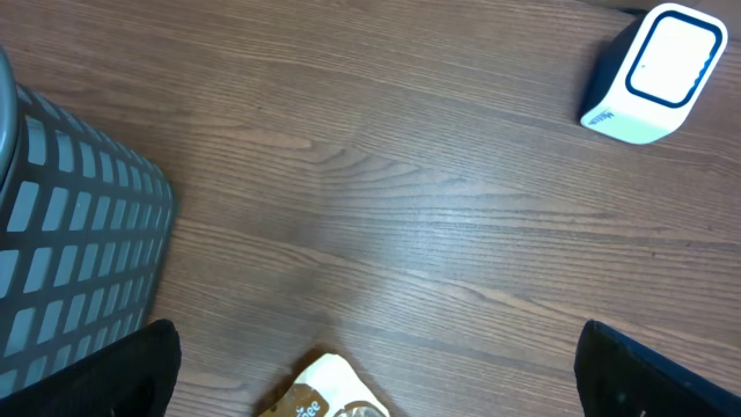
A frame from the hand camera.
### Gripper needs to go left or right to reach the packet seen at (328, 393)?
left

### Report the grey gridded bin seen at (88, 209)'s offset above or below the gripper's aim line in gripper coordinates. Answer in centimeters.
3.6 cm down

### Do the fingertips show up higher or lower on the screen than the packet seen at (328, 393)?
higher

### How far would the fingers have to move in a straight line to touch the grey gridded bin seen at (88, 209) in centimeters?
24.3 cm

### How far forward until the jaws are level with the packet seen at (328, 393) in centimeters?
20.1 cm

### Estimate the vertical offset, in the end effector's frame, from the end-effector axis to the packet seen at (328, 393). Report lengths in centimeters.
27.8 cm down

